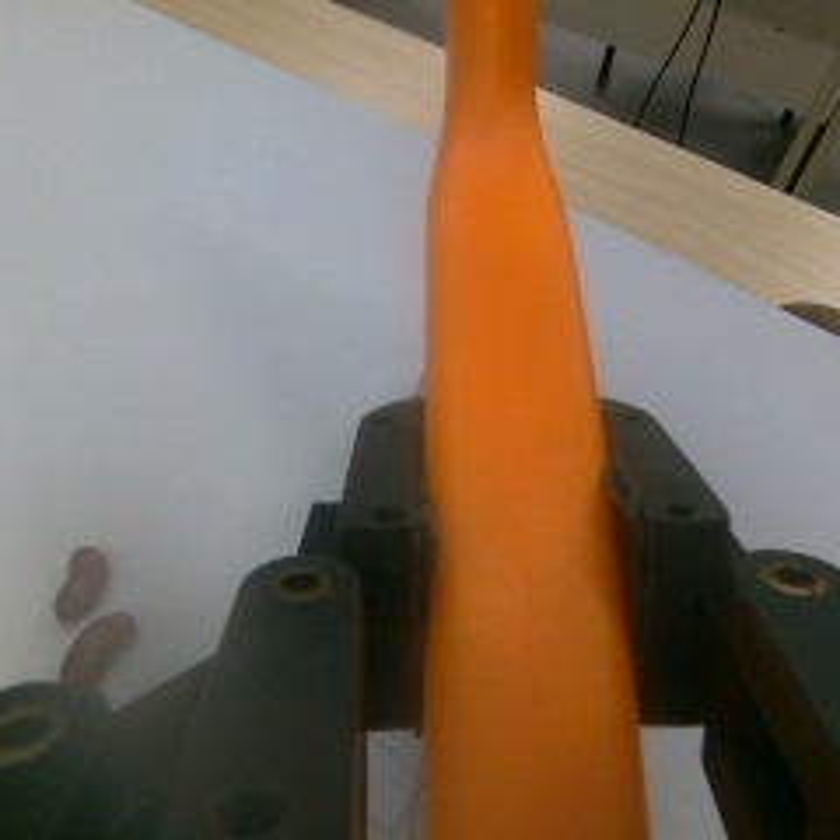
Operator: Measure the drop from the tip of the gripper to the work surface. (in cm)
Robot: 5.6 cm
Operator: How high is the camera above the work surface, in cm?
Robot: 14.7 cm
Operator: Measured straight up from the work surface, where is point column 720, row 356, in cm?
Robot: 0.0 cm
